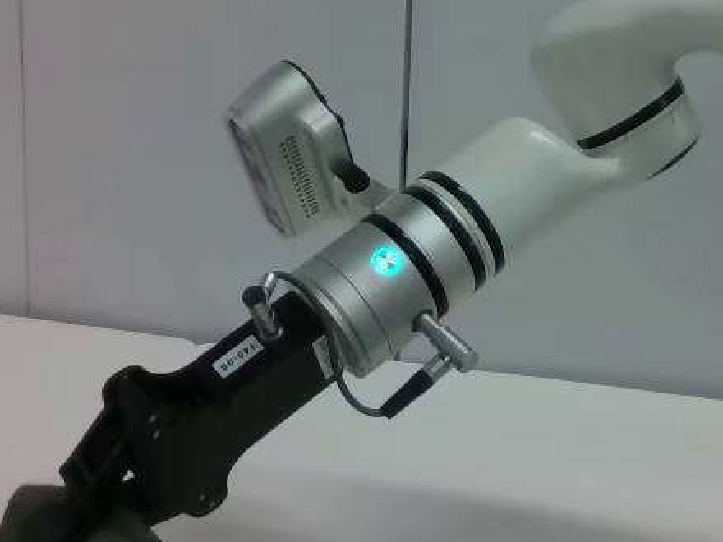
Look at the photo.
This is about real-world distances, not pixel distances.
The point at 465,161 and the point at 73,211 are 58.4 cm apart.
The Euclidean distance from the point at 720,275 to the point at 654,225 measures 6.4 cm.
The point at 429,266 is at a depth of 46.0 cm.
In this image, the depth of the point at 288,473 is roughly 63.1 cm.
